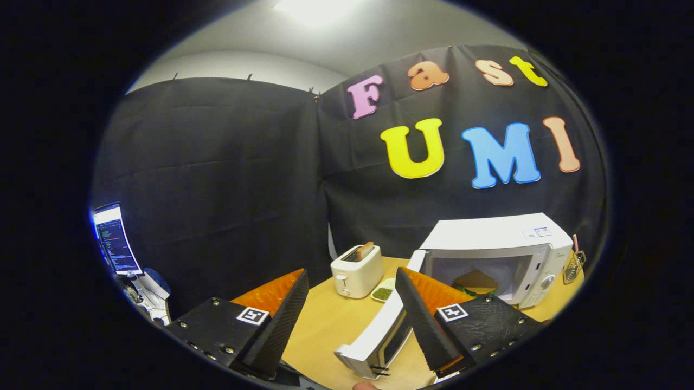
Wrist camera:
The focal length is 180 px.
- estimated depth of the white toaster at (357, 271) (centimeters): 50.8
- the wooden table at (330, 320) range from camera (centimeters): 43.1
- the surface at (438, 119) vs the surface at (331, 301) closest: surface at (331, 301)
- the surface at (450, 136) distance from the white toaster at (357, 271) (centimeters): 74.5
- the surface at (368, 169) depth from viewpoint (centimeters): 95.8
